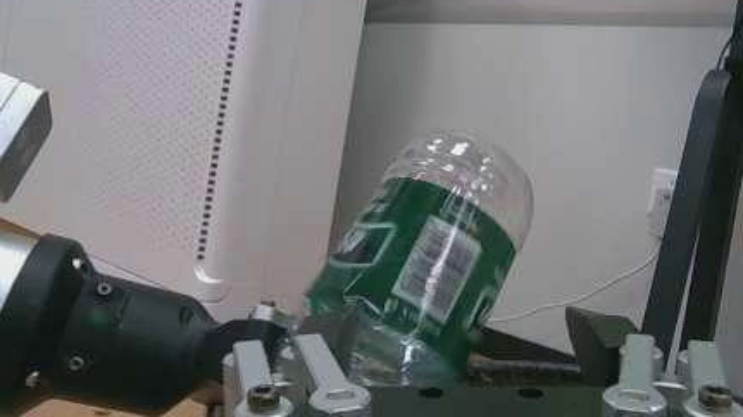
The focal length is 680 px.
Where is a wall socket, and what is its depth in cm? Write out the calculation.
Position in the image: (655, 202)
Endpoints: (653, 234), (665, 170)
Size in the image = sqrt((665 - 653)^2 + (234 - 170)^2) = 65 px
Physical size: about 11.8 cm
Distance = focal length * physical size / size in the image = 680 * 11.8 / 65 = 123.4 cm
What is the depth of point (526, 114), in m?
1.384
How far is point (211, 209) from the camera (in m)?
1.116
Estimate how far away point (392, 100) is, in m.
1.598
